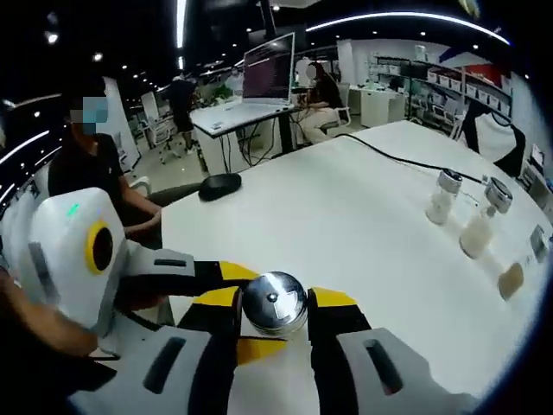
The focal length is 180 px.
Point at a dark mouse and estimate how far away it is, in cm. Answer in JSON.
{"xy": [216, 186], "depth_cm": 36.9}
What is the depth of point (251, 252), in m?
0.25
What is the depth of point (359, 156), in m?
0.44
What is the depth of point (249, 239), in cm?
27.5
